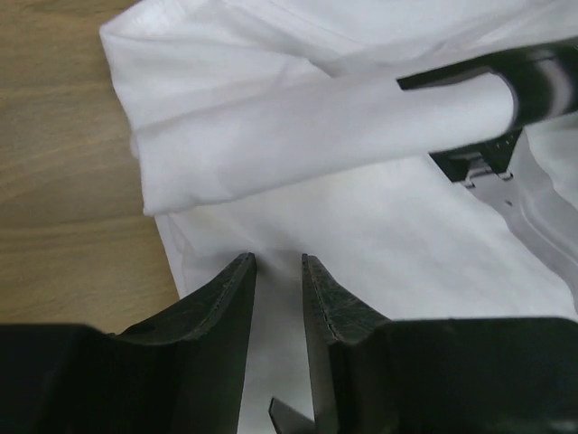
What's the distance to the point at (x=193, y=236) from the camera position? -> 142 millimetres
how far is it the point at (x=91, y=202) to the point at (x=368, y=113) -> 122 millimetres
distance from camera to the point at (x=229, y=65)? -> 138 millimetres
Give the depth of the point at (x=356, y=179) relative to the camera. -> 149 millimetres
Give the depth of the point at (x=91, y=202) relative to the camera. -> 154 millimetres
Find the depth of the point at (x=264, y=339). -> 147 millimetres
